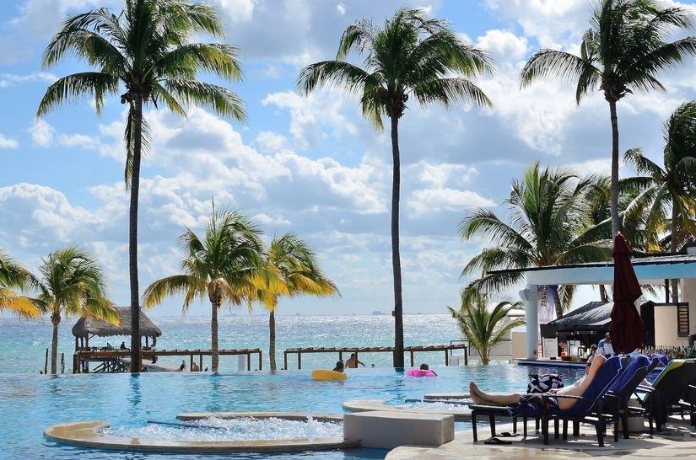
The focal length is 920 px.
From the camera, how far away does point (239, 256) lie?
3101cm

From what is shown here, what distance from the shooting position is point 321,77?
3045cm

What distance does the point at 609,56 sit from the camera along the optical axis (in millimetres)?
29378

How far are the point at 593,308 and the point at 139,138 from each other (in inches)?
640

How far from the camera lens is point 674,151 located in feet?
112

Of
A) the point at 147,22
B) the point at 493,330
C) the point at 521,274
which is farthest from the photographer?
the point at 493,330

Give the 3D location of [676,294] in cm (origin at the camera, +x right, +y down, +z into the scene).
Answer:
(1409, 277, 3985)

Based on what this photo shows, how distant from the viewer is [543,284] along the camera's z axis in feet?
94.1

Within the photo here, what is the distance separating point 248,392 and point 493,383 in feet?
20.1

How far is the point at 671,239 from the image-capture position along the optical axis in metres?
33.4

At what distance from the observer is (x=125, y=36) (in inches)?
1054

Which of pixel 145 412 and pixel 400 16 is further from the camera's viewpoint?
pixel 400 16

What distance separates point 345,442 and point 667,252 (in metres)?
30.1

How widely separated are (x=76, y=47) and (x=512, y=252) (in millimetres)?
17414

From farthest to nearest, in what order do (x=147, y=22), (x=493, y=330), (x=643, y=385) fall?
(x=493, y=330)
(x=147, y=22)
(x=643, y=385)

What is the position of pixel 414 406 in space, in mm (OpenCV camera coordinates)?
(1235, 3279, 17163)

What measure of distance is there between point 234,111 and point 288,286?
1009cm

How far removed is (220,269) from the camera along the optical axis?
31103mm

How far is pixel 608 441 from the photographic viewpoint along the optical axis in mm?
10681

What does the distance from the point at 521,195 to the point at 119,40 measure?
52.3ft

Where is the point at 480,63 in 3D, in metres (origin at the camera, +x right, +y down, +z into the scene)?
(4.25, -5.35, 29.53)

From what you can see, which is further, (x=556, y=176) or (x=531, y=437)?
(x=556, y=176)
